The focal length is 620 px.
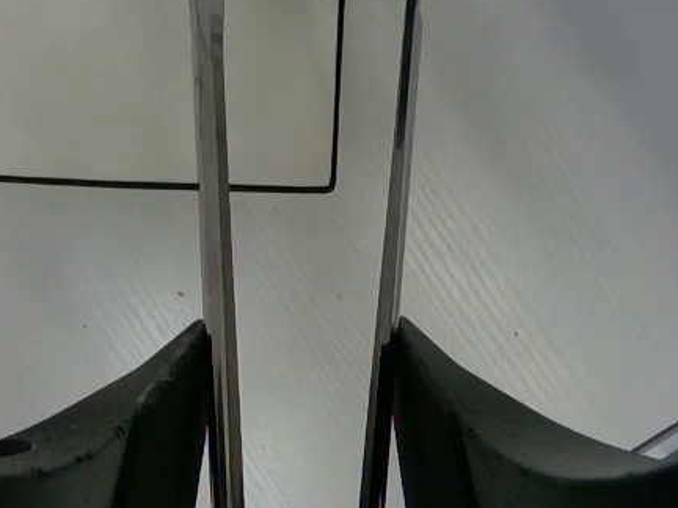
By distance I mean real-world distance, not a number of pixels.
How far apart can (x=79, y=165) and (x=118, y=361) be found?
0.338ft

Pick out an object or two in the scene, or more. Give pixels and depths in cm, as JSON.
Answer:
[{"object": "plate", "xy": [27, 49], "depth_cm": 29.2}]

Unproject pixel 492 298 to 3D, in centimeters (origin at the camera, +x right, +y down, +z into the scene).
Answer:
(8.1, 2.4, 33.2)

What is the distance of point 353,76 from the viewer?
1.035 ft

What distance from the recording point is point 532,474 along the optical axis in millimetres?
59

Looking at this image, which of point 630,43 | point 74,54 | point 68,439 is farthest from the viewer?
point 630,43

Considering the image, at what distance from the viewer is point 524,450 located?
7.4 centimetres

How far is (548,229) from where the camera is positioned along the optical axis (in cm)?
33.2

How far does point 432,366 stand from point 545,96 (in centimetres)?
25.5

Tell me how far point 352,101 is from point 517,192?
0.099 metres

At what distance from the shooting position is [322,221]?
0.320 m

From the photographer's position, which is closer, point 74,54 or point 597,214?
point 74,54

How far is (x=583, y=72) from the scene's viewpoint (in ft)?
1.072

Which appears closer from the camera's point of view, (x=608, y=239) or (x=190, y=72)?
(x=190, y=72)

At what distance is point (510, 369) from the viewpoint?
33.6 cm

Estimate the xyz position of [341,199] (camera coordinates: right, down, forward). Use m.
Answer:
(0.001, -0.028, 0.320)

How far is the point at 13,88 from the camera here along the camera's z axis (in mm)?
292

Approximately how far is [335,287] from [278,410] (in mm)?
72
